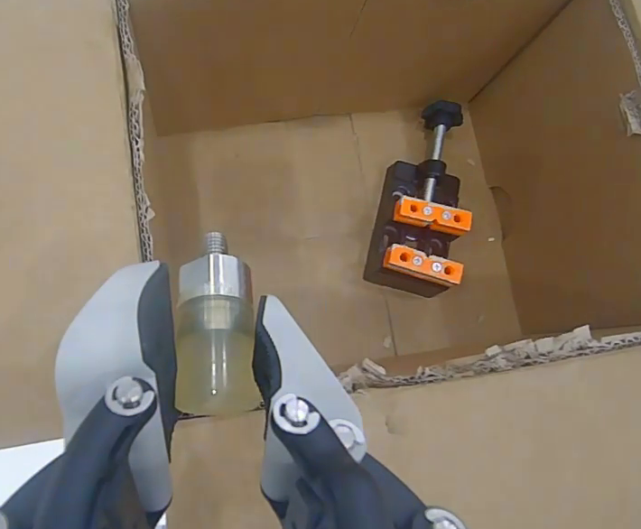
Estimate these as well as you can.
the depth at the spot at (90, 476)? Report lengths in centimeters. 6.6 centimeters
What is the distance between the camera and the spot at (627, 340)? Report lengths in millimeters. 250 millimeters
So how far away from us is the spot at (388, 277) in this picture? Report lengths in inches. 14.7 inches
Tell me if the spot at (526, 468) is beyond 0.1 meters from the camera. yes
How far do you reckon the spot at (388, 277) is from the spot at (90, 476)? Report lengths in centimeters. 32.2 centimeters
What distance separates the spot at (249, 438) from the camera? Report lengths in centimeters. 17.3 centimeters
